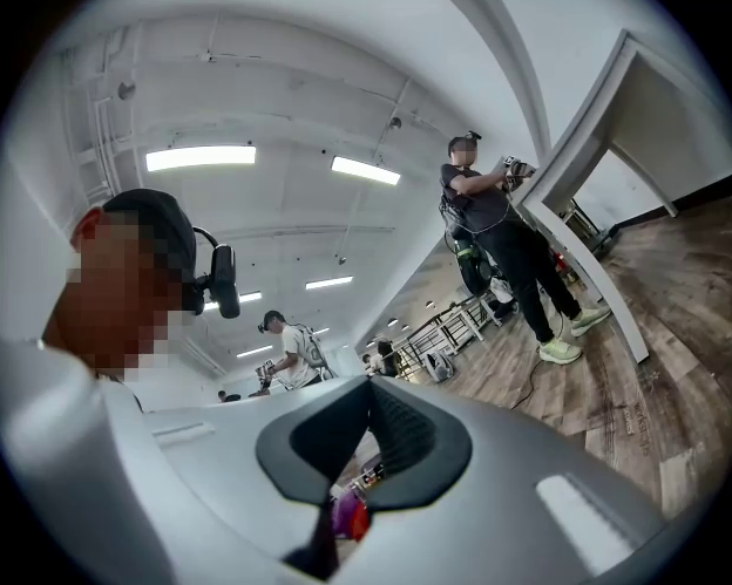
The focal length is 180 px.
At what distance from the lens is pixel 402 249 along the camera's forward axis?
4.262m

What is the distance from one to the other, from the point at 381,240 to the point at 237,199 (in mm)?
3368

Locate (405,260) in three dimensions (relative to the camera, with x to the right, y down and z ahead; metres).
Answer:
(0.971, -0.785, 4.295)

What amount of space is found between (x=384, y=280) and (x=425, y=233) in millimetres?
1875

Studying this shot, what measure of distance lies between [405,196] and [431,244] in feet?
3.929

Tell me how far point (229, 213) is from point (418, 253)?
3.727 meters

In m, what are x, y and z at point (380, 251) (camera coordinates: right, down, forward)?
(0.405, -1.142, 4.847)

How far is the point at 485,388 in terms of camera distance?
1077 millimetres

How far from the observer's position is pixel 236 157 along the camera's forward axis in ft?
4.318

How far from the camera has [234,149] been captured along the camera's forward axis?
1239 millimetres

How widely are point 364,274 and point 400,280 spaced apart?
1.300 m

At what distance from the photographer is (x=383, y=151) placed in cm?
235.4

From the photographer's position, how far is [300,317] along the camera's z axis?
6026mm

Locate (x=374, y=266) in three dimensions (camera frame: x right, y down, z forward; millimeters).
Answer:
(259, -762, 5193)

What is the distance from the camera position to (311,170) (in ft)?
7.620

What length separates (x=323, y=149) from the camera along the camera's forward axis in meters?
2.103

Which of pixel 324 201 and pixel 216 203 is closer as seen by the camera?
pixel 216 203

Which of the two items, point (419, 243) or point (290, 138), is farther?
point (419, 243)

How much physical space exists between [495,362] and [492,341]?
1.095m

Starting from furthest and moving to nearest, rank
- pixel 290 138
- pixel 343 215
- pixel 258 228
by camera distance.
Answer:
pixel 343 215, pixel 258 228, pixel 290 138

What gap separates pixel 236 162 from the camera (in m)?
1.356

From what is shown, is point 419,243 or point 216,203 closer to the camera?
point 216,203

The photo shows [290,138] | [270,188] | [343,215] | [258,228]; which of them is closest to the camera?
[290,138]
